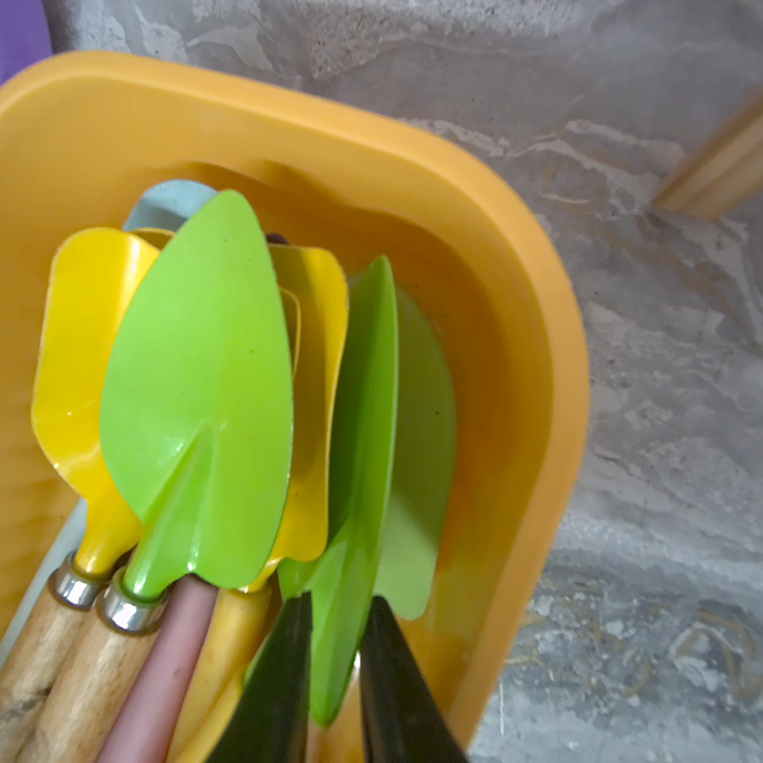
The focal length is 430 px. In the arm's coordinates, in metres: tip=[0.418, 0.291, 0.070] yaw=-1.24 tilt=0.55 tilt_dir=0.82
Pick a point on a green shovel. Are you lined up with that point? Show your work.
Green shovel: at (374, 397)
Going straight down, the gripper lands at: (342, 619)
Gap right in the picture ≈ 0.006 m
Gap up in the picture ≈ 0.046 m
Picture right, in the arm's axes = (cos(yaw), sin(yaw)) = (cos(-1.24), sin(-1.24)) = (0.325, -0.946)
Picture up, in the arm's axes = (-sin(yaw), cos(yaw)) = (0.946, 0.325)
Move = gap right × picture right + gap up × picture up = 0.006 × (0.325, -0.946) + 0.046 × (0.946, 0.325) = (0.045, 0.009) m
Goal = tip + move = (0.418, 0.291) + (0.045, 0.009) = (0.463, 0.300) m
Distance to move = √(0.045² + 0.009²) = 0.046 m
Lined up (within 0.02 m)? 0.046 ≥ 0.02, so no
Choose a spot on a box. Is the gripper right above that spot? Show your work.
Box: at (557, 410)
Going straight down, the gripper lands at: (342, 619)
Gap right in the picture ≈ 0.041 m
Gap up in the picture ≈ 0.045 m
Picture right, in the arm's axes = (cos(yaw), sin(yaw)) = (cos(-1.24), sin(-1.24)) = (0.325, -0.946)
Picture up, in the arm's axes = (-sin(yaw), cos(yaw)) = (0.946, 0.325)
Move = gap right × picture right + gap up × picture up = 0.041 × (0.325, -0.946) + 0.045 × (0.946, 0.325) = (0.056, -0.024) m
Goal = tip + move = (0.418, 0.291) + (0.056, -0.024) = (0.474, 0.267) m
Distance to move = √(0.056² + (-0.024)²) = 0.061 m
Lined up (within 0.02 m)? 0.061 ≥ 0.02, so no
